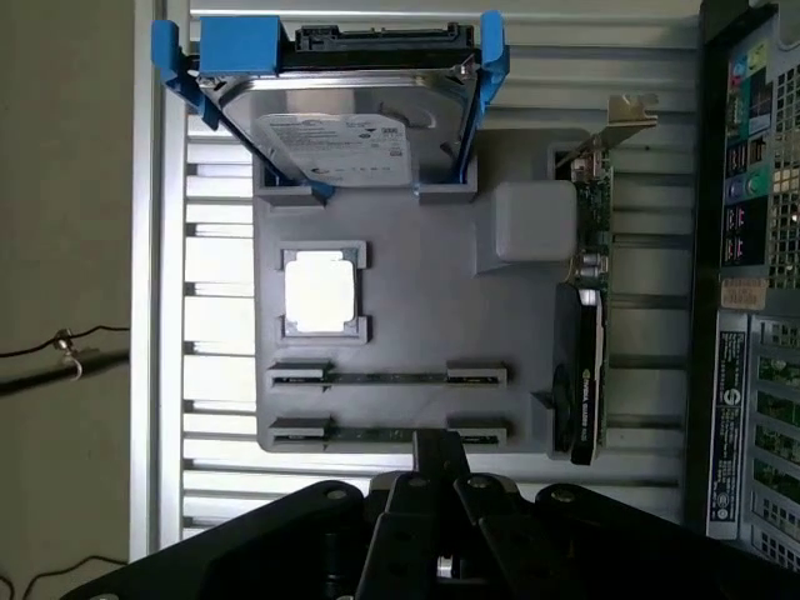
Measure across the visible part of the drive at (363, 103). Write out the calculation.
Physical size ≈ 11.1 cm
Opposite edges: (195, 106), (487, 102)
Size in the image = √((487 − 195)² + (106 − 102)²) = 292 px
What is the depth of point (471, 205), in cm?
31.2
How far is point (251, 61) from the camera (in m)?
0.16
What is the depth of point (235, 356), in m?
0.33
